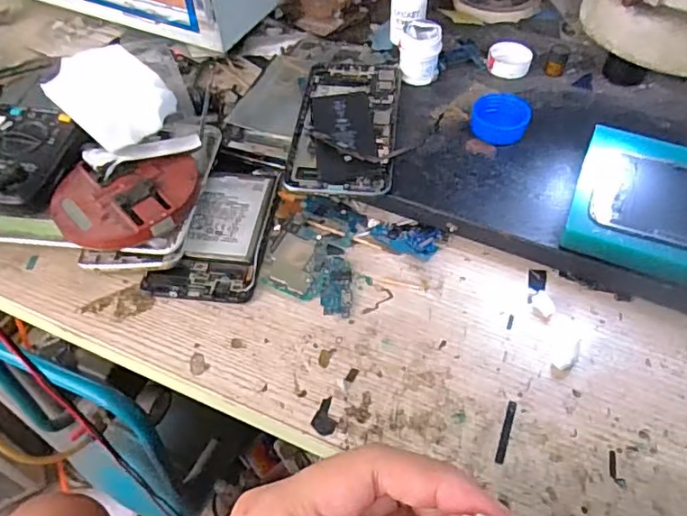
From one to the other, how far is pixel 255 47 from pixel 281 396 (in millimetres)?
357

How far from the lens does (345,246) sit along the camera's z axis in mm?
384

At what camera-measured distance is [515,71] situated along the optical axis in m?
0.46

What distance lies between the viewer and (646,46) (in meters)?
0.27

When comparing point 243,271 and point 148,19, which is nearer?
point 243,271

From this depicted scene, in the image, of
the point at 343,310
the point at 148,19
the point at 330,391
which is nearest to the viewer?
the point at 330,391

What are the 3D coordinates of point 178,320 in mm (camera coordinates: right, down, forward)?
(-103, 39, 352)

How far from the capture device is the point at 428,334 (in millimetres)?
341

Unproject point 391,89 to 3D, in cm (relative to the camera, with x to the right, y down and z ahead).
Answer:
(3.8, -13.3, 44.8)

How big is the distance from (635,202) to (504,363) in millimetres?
130

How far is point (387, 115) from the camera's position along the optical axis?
427 mm

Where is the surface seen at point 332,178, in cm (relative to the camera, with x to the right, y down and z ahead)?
(-0.8, -5.4, 38.4)

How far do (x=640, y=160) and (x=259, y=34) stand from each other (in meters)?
0.36

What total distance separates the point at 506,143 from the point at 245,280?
0.21 metres

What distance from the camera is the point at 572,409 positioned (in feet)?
1.02

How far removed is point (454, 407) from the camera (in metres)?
0.31

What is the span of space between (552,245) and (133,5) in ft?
1.31

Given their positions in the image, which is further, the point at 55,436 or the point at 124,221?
the point at 55,436

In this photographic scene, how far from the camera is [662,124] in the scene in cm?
42.8

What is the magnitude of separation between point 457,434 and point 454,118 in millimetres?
237

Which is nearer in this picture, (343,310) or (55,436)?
(343,310)

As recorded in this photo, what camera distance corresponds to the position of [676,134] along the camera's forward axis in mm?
421

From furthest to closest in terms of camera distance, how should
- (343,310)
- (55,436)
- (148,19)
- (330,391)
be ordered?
(55,436) > (148,19) > (343,310) > (330,391)
